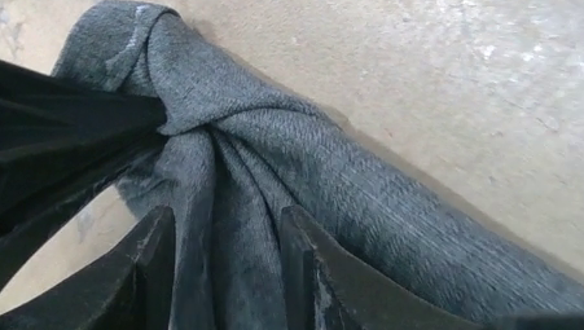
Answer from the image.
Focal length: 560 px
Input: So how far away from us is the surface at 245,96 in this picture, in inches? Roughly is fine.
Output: Approximately 7 inches
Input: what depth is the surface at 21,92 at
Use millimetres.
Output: Approximately 183 millimetres
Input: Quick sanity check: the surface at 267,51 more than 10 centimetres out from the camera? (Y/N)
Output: Y
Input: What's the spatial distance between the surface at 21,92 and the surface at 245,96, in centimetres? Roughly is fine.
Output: Approximately 8 centimetres
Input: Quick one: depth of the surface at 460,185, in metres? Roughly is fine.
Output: Approximately 0.15 metres
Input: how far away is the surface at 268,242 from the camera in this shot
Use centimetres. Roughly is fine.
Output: Approximately 18 centimetres
